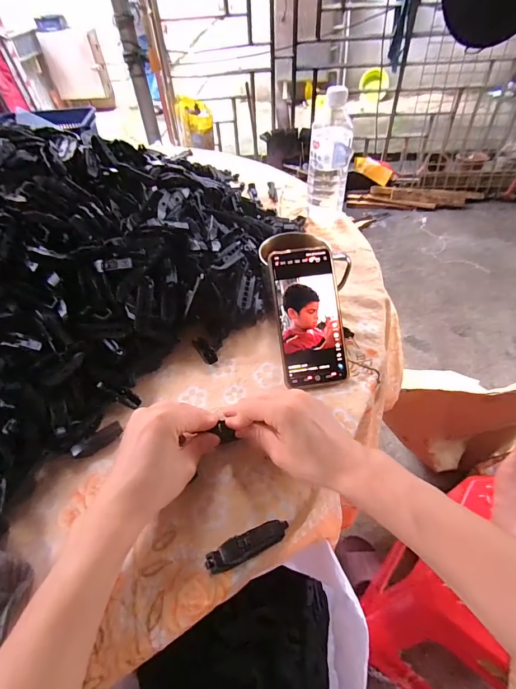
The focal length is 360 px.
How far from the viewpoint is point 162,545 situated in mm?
320

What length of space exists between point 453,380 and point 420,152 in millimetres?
1594

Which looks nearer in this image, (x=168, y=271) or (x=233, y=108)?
(x=168, y=271)

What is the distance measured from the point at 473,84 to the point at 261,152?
3.813ft

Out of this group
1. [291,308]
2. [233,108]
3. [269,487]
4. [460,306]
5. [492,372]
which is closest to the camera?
[269,487]

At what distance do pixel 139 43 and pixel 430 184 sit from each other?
1706 mm

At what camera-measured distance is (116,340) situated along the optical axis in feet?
1.387

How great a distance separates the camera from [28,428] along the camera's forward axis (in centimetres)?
36.5

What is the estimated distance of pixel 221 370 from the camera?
45.4cm

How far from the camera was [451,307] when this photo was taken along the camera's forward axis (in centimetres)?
159.6

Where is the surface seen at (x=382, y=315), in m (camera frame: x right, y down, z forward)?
(0.180, -0.042, 0.517)

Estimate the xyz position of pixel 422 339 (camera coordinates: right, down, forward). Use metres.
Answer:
(0.697, -0.020, 1.522)

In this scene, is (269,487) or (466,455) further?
(466,455)

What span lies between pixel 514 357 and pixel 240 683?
143.1cm

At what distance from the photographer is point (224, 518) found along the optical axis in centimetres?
33.7

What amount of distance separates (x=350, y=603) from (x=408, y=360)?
1.200 metres

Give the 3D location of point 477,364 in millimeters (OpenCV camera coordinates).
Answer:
(864, 80, 1411)

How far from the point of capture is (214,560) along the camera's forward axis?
0.984ft

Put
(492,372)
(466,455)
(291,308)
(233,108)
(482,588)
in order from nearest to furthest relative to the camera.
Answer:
1. (482,588)
2. (291,308)
3. (466,455)
4. (492,372)
5. (233,108)

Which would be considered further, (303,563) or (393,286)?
(393,286)

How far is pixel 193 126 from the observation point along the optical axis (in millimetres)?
2004

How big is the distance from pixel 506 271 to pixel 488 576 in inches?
72.30

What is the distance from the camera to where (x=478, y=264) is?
68.82 inches
